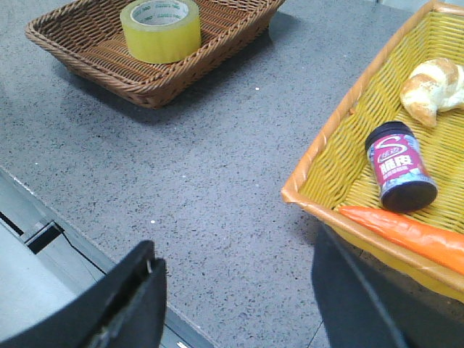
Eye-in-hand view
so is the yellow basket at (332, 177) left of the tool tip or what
no

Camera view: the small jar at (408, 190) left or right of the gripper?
right

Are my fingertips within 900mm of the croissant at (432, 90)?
yes

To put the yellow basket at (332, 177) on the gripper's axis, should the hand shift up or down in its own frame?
down

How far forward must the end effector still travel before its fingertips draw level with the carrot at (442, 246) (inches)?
5.8in

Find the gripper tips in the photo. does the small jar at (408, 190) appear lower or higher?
higher

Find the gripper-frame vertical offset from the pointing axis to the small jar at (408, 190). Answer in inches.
down by 2.4in

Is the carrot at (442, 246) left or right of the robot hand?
right

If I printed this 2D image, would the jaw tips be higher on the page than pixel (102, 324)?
yes

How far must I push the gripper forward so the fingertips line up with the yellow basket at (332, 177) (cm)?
21.7cm

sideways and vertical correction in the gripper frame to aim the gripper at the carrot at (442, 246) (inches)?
right by 6.5in, then down by 3.5in

